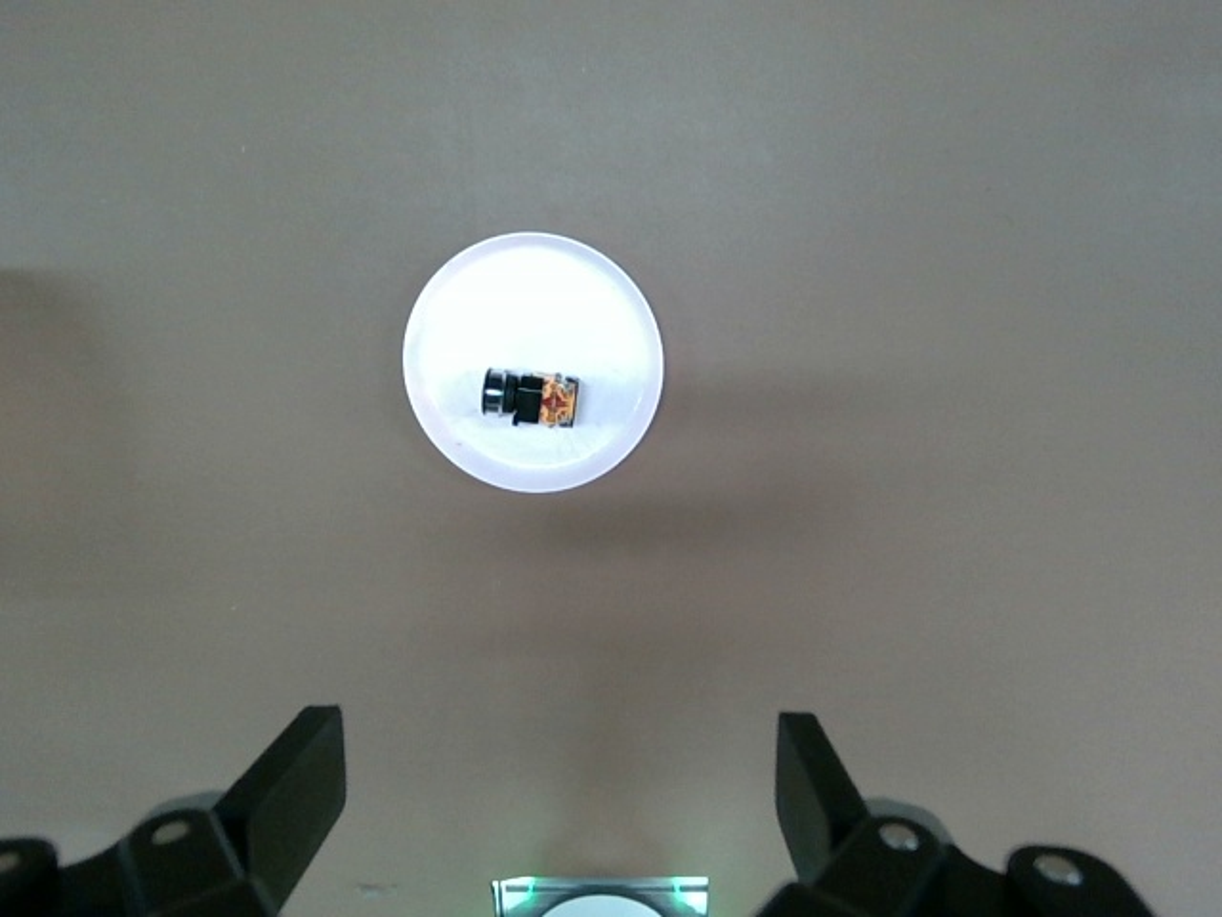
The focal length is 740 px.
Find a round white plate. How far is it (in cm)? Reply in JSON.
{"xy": [524, 300], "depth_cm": 53.0}
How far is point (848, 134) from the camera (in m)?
0.497
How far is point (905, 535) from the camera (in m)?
0.572
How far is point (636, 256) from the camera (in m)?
0.522
